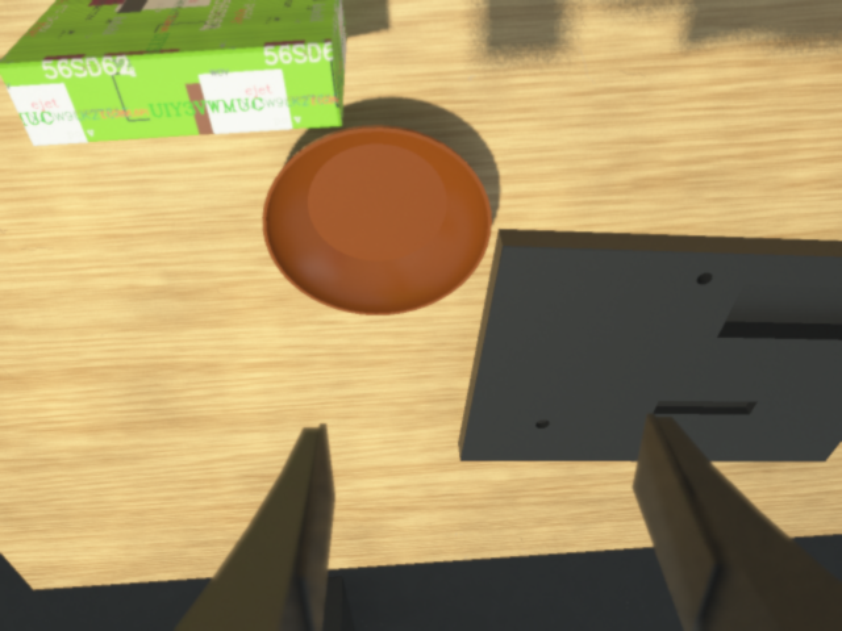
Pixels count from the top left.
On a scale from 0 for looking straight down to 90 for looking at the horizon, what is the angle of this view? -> 43°
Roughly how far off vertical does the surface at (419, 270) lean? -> 49°
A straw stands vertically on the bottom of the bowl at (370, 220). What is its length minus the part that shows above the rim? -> 17 millimeters
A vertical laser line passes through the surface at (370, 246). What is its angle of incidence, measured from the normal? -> 0°
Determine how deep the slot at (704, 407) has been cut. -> 5 millimeters
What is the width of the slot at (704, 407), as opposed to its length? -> 11 millimeters
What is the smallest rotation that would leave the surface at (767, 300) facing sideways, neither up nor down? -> 90°
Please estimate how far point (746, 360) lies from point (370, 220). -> 197 millimeters
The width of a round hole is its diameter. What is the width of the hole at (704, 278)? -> 7 millimeters
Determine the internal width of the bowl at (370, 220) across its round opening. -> 83 millimeters
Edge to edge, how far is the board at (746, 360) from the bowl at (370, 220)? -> 12 millimeters
